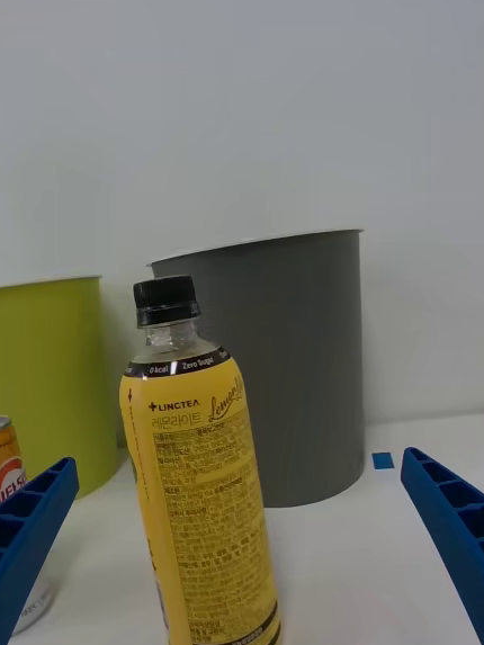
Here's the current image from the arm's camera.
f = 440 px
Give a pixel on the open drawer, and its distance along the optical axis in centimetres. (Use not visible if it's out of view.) not visible
